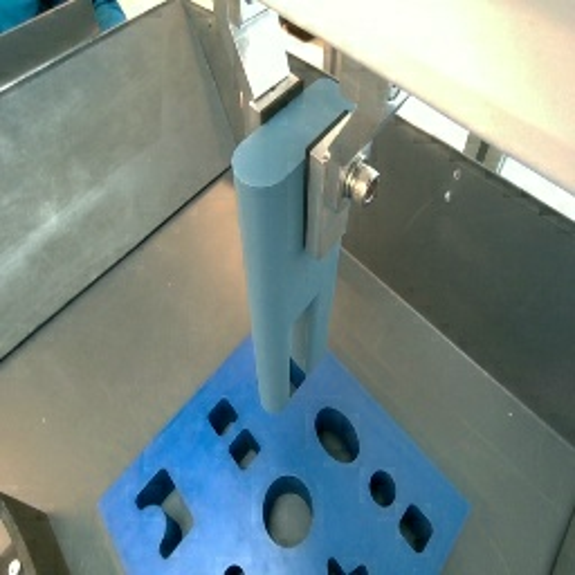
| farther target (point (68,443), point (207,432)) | point (68,443) |
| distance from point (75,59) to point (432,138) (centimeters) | 44.6 |
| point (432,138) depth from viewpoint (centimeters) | 35.5 |
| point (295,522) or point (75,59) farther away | point (75,59) |
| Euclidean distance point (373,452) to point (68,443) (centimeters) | 32.3 |
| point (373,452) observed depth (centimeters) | 31.4 |
